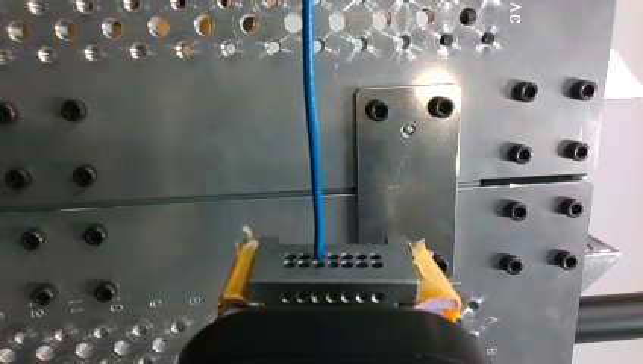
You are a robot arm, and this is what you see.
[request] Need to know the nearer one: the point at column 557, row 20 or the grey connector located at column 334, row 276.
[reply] grey connector located at column 334, row 276
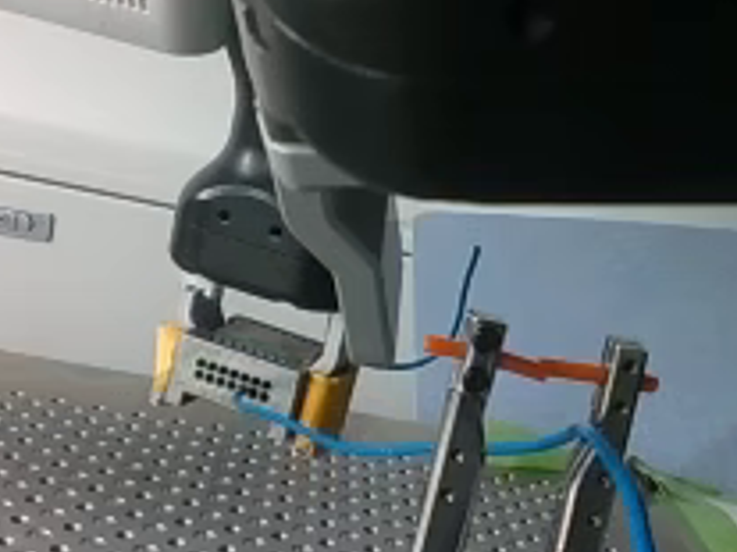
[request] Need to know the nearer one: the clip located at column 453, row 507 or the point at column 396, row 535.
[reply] clip located at column 453, row 507
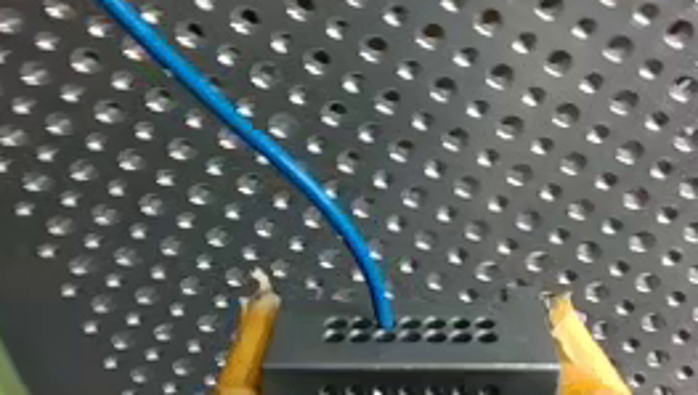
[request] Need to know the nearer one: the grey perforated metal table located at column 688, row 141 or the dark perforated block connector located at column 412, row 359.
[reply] dark perforated block connector
